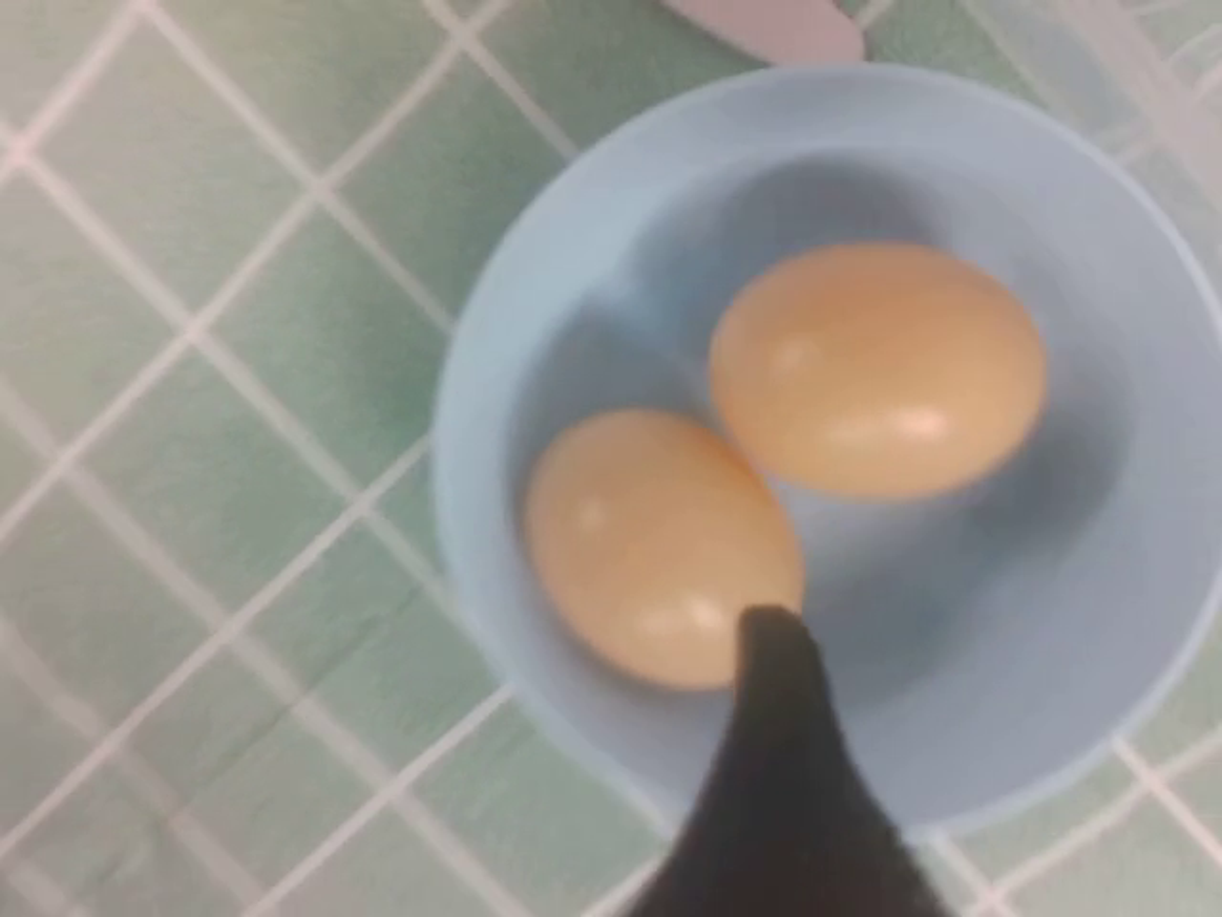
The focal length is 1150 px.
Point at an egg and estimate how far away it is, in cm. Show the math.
Pixel: (659, 545)
Endpoints: (571, 632), (745, 458)
Apparent size = sqrt((745 - 571)^2 + (632 - 458)^2) = 246 px
True size ≈ 4.4 cm
Depth = focal length * true size / apparent size = 1150 * 4.4 / 246 = 20.6 cm
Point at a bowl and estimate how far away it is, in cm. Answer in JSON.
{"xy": [1070, 652], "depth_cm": 20.4}
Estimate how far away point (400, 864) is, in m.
0.253
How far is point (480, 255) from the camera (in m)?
0.230
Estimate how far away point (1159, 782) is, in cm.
22.9
